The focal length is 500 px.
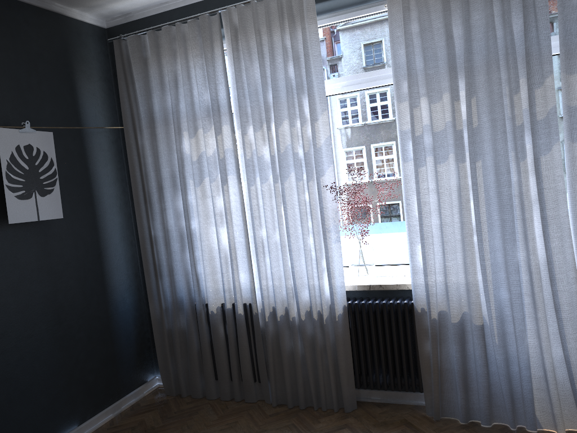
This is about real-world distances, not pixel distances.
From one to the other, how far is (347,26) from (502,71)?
1.16m

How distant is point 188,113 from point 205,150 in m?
0.29

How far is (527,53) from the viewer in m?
2.67

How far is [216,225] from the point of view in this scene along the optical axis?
360 cm

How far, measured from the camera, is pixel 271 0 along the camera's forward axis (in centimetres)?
323

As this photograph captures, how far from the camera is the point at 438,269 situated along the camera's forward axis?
3.04m

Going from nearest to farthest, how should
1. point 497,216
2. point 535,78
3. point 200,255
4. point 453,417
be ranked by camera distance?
point 535,78, point 497,216, point 453,417, point 200,255

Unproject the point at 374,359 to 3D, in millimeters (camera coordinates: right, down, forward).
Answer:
(569, 887, 3288)

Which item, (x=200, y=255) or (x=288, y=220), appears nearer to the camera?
(x=288, y=220)

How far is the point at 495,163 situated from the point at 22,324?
2998 millimetres

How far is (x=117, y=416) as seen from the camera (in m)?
3.71

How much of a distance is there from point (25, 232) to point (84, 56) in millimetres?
1426

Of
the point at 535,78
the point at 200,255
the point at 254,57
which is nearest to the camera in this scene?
the point at 535,78

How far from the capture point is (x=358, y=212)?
3.58 metres

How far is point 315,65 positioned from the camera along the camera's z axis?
3170mm

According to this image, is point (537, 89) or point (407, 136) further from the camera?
point (407, 136)

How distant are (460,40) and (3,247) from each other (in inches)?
116

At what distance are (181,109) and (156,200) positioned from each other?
0.71 meters

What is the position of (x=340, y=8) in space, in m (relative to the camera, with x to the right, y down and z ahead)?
(0.35, -1.48, 3.43)

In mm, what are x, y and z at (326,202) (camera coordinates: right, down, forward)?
(246, -144, 3225)

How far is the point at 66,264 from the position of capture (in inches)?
136

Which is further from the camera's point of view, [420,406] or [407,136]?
[420,406]

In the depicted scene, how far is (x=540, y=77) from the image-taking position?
267 centimetres
